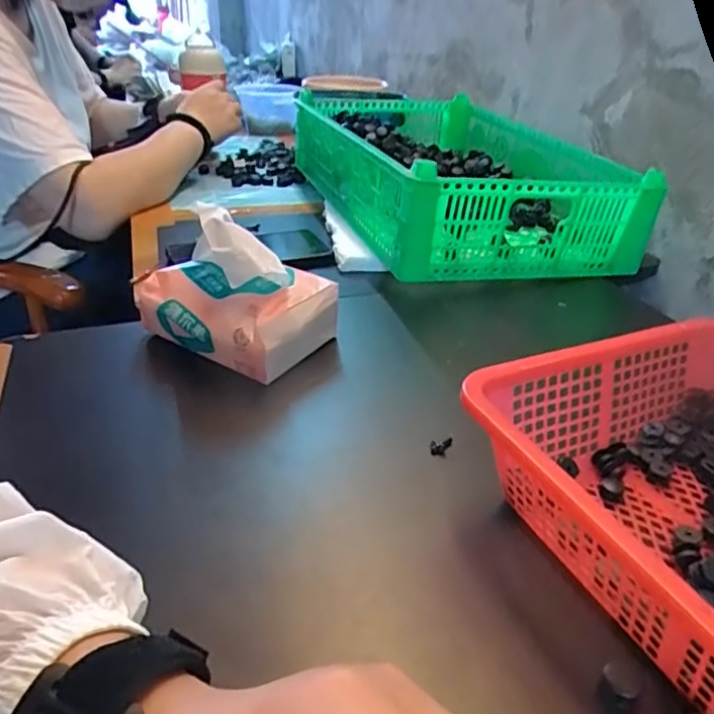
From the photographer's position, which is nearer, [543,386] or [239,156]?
[543,386]

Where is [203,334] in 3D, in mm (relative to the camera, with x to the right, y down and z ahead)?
(-116, -17, 442)

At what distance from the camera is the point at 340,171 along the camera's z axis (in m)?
0.748

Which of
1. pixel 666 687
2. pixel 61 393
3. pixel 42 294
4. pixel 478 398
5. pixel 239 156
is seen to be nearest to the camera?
pixel 666 687

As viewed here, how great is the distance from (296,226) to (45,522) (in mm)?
522

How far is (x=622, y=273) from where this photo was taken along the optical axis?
25.33 inches

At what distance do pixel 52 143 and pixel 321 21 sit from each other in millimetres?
1548

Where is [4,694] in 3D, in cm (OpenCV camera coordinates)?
(-11.3, 10.9, 18.8)

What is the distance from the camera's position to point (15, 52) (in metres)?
0.678

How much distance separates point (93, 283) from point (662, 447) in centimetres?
83.9

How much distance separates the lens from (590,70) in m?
0.777

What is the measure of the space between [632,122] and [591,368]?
0.517m

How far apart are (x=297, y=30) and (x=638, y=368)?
2034 millimetres

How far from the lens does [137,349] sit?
49.1 cm

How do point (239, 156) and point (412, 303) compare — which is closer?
point (412, 303)

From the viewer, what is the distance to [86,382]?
492mm

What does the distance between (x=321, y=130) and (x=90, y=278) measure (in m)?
0.433

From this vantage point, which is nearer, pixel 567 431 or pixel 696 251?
pixel 567 431

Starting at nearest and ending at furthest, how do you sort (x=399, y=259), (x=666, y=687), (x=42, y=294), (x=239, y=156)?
(x=666, y=687), (x=399, y=259), (x=42, y=294), (x=239, y=156)

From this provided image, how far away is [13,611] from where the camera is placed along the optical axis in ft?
0.663

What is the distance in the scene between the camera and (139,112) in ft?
3.088

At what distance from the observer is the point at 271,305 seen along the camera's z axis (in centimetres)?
43.8

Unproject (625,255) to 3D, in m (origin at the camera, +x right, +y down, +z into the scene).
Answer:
(0.292, -0.111, 0.637)
